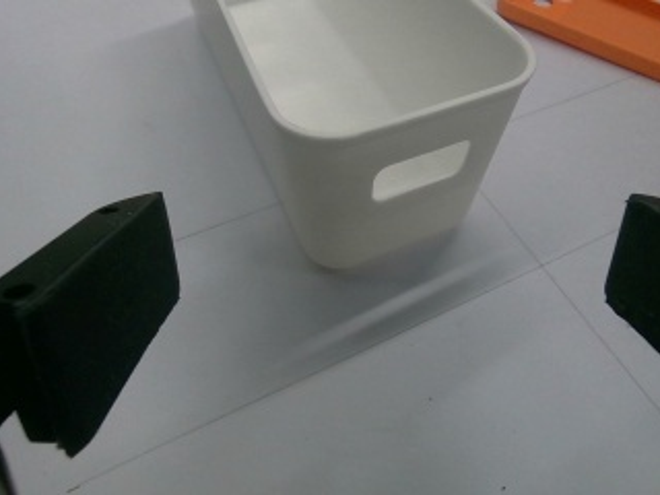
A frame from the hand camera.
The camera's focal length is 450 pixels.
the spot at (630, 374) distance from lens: 181 millimetres.
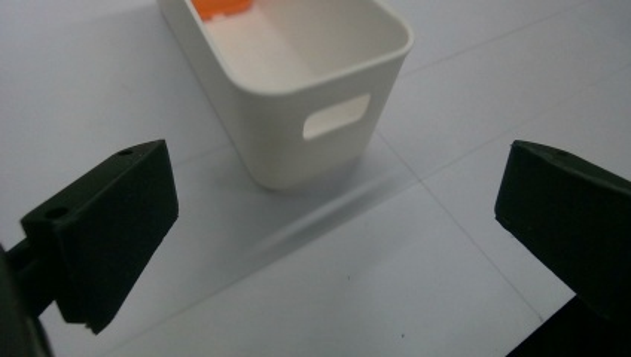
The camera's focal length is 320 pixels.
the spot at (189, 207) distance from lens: 205 millimetres.
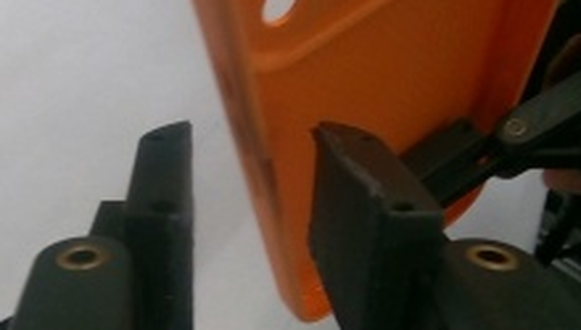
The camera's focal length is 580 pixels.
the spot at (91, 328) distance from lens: 61 millimetres.
